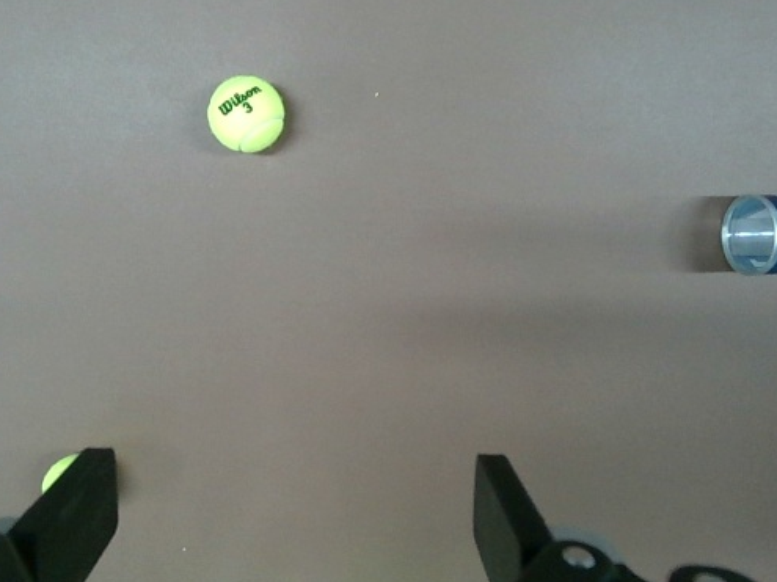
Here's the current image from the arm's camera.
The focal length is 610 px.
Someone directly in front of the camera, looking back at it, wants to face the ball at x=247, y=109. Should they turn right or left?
right
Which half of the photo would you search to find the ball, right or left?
left
